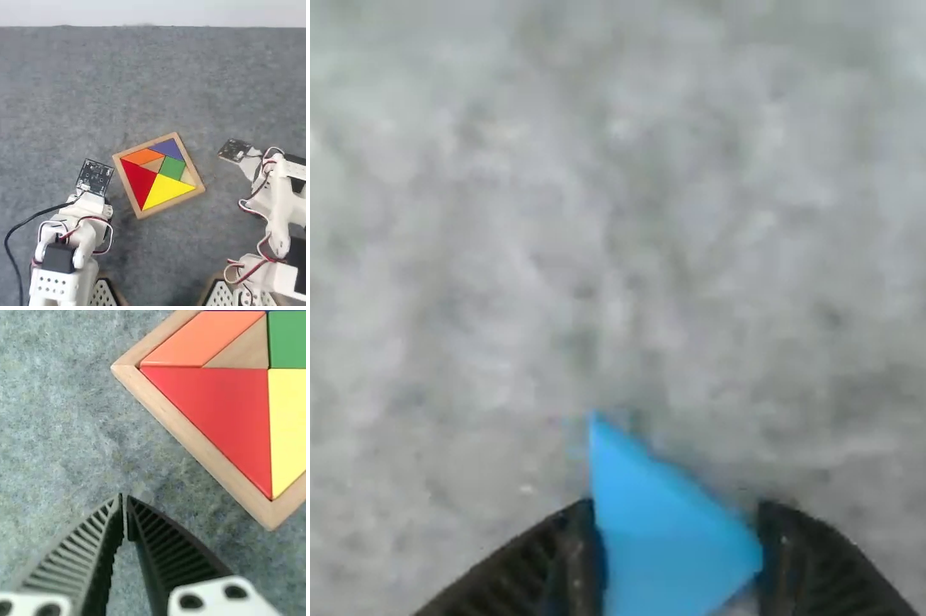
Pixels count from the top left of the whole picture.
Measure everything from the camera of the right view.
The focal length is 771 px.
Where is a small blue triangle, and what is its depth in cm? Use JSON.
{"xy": [648, 512], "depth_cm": 12.2}
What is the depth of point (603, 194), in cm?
10.4
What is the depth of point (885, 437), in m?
0.117
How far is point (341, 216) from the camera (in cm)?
10.9
